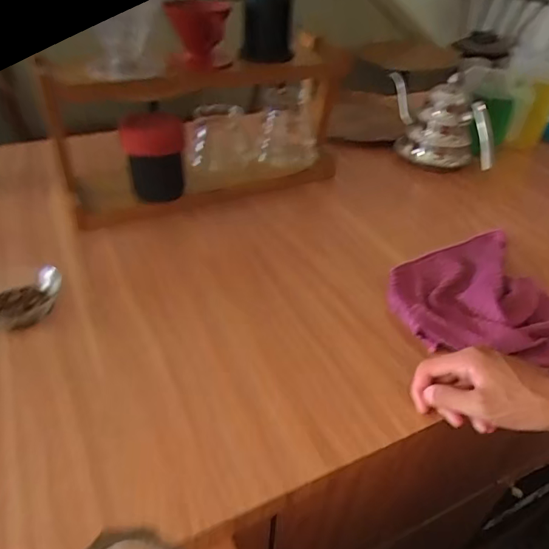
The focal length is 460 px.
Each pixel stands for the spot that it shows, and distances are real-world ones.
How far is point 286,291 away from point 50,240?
1.104 feet

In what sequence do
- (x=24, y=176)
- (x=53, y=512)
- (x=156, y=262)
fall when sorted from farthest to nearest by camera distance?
(x=24, y=176)
(x=156, y=262)
(x=53, y=512)

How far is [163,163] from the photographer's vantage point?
65.5 centimetres

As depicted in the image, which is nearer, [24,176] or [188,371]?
[188,371]

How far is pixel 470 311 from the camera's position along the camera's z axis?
53.3 cm

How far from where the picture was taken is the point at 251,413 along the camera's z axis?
0.44 m

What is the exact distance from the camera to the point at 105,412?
42.8 cm

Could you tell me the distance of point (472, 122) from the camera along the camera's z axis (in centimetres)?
78.5

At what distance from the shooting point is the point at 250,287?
57.3 centimetres

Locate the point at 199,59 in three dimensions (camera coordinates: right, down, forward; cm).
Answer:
(-11.1, -31.8, 67.6)

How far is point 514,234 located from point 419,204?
0.18m

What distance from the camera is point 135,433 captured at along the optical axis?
1.359 ft

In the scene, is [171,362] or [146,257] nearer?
[171,362]

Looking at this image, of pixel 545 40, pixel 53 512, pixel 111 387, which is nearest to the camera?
pixel 53 512

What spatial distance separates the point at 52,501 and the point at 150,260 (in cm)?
30.2

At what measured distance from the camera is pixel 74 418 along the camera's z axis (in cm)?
42.4

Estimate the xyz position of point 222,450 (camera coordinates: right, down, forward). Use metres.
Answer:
(-0.046, 0.157, 0.409)

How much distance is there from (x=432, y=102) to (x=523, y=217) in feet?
0.84

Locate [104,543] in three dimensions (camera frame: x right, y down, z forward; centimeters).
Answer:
(-9.5, 15.1, 25.6)

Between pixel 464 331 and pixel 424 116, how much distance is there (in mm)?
471

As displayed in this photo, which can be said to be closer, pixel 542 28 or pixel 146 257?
pixel 146 257

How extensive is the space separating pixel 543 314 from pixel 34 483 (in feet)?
1.78

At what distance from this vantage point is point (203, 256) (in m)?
0.60
